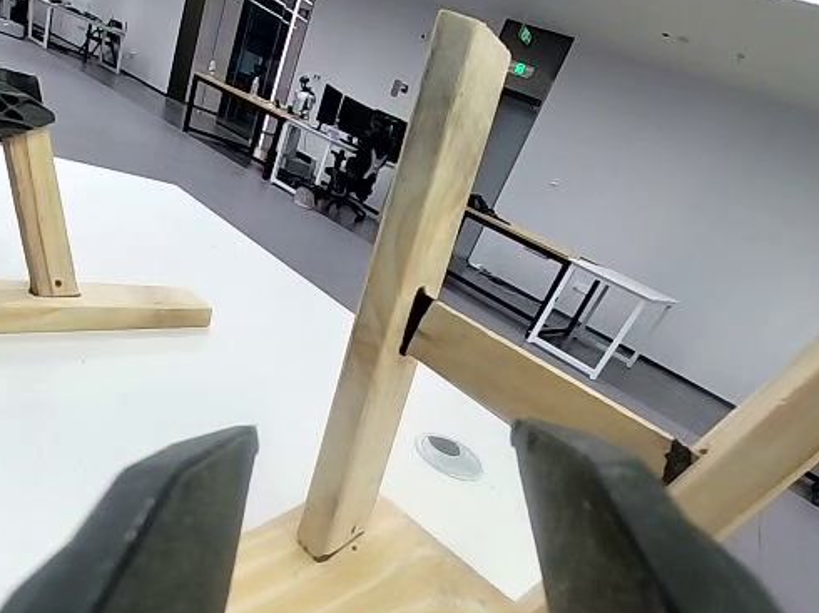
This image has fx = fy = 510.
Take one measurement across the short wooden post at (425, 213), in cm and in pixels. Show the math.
Real size ≈ 21.1 cm
Opposite edges: (333, 553), (478, 21)
Size in the image = √((478 - 333)² + (553 - 21)²) = 551 px
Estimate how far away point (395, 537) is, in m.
0.263
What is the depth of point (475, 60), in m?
0.156
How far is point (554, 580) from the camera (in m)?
0.081
